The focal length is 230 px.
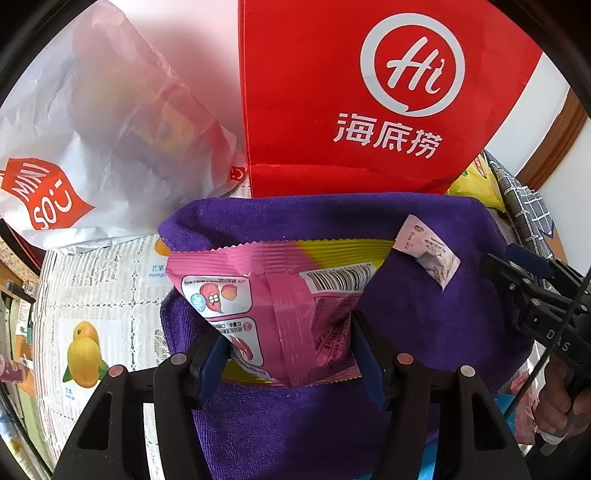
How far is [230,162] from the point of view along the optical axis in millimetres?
212

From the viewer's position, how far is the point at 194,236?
0.463ft

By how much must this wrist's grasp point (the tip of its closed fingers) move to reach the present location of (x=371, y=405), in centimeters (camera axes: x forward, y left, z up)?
(0.5, -6.0, -7.7)

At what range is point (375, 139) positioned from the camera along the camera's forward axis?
15.1 cm

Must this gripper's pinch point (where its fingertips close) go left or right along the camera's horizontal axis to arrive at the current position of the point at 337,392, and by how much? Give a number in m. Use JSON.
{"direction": "right", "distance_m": 0.033}

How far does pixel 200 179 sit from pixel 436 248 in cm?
22.2

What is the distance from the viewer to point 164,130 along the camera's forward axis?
11.7 centimetres

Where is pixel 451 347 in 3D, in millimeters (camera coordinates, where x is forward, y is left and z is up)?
(158, -148, -84)

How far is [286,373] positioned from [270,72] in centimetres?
15.9

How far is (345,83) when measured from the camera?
4.32 inches

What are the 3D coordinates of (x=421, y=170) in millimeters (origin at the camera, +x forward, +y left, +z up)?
(178, -123, 81)

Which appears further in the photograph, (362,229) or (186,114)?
(362,229)

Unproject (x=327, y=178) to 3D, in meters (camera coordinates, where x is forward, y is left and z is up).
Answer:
(0.186, -0.032, 0.068)

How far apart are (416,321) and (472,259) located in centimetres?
11.8

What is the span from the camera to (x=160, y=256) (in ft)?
0.583

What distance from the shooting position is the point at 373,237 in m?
0.198

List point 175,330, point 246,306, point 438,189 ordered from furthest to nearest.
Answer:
point 438,189 → point 175,330 → point 246,306

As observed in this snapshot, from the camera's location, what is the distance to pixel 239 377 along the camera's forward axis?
0.335 ft

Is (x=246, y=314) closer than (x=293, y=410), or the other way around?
(x=246, y=314)

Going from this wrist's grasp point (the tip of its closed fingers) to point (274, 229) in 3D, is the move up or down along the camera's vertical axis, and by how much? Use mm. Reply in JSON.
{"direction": "up", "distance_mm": 57}

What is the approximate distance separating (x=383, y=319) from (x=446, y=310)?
7.2 centimetres

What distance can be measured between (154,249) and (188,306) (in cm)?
8.9

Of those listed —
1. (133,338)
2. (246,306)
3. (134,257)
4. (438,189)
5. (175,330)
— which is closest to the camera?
(246,306)

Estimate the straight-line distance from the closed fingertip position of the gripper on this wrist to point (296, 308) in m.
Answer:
0.051

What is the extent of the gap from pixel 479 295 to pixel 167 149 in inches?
12.48

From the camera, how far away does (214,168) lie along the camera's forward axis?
183 millimetres

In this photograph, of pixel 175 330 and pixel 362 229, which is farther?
pixel 362 229
